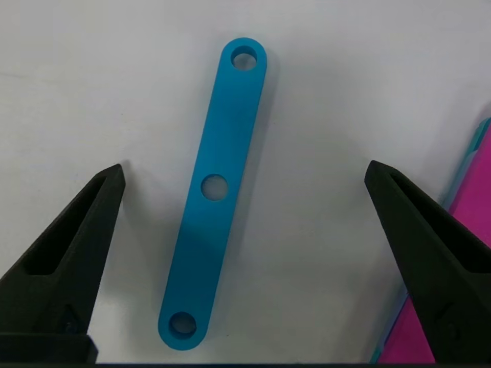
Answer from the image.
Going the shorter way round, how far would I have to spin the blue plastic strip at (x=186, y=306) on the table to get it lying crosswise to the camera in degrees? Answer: ~78°.
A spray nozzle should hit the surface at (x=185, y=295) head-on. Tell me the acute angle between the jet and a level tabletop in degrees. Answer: ~88°.
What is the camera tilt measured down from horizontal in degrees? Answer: ~82°.
